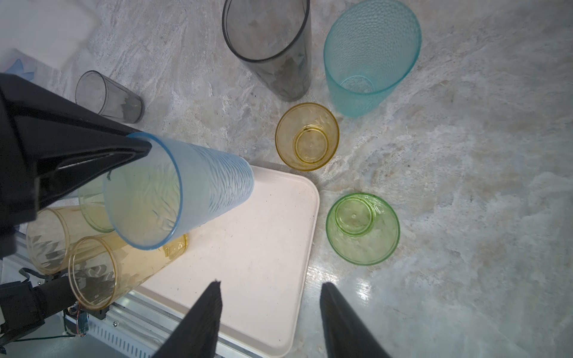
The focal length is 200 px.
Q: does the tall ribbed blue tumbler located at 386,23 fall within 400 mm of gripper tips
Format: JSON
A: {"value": true}
